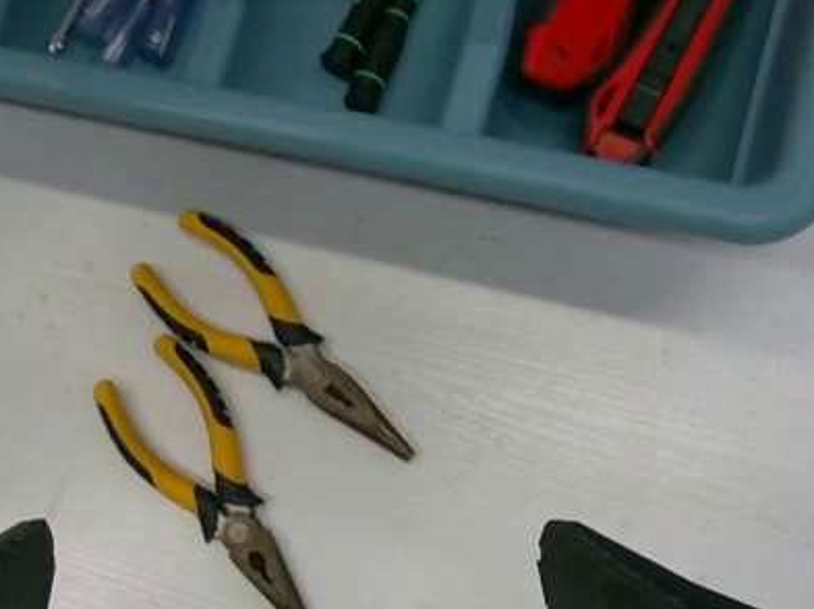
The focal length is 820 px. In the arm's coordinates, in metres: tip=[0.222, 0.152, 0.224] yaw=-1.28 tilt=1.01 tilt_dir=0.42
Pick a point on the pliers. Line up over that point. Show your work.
Pliers: pixel (288, 363)
Going straight down, the gripper lands at: (401, 544)
Gap right in the picture ≈ -0.049 m
Gap up in the picture ≈ 0.085 m
Picture right, in the arm's axes = (cos(yaw), sin(yaw)) = (cos(-1.28), sin(-1.28)) = (0.287, -0.958)
Picture up, in the arm's axes = (-sin(yaw), cos(yaw)) = (0.958, 0.287)
Move = gap right × picture right + gap up × picture up = -0.049 × (0.287, -0.958) + 0.085 × (0.958, 0.287) = (0.067, 0.071) m
Goal = tip + move = (0.222, 0.152) + (0.067, 0.071) = (0.289, 0.223) m
Length of the move = √(0.067² + 0.071²) = 0.098 m
Lined up already (within 0.02 m)? 0.098 ≥ 0.02, so no
